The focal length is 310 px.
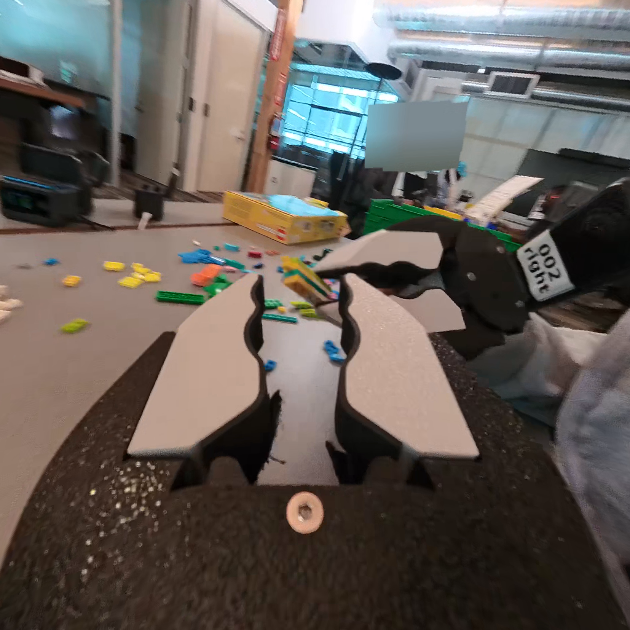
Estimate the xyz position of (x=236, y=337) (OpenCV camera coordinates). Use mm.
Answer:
(-24, 6, 91)

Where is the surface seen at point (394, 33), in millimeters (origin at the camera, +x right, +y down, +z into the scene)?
(1192, -4308, 4493)

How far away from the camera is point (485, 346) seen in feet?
0.637

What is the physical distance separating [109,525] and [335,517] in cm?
3.7

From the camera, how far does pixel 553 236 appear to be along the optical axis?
7.46 inches

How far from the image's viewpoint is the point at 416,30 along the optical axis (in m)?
4.106

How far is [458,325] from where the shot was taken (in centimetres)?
18.9

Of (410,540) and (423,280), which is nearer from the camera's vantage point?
(410,540)

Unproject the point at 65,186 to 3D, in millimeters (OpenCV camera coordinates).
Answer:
(-345, -180, 398)

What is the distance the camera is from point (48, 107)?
129.2cm

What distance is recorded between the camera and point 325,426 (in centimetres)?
22.7

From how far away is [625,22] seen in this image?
3.049 metres

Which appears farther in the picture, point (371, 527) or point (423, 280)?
point (423, 280)

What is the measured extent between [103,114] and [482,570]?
462.9 centimetres

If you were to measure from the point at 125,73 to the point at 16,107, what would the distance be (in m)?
3.682

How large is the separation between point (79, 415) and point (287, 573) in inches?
7.50

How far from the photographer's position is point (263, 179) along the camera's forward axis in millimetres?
3707

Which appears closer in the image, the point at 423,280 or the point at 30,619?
the point at 30,619

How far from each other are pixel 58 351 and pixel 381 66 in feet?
12.815

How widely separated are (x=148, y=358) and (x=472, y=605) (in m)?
0.081

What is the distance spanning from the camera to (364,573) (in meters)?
0.046
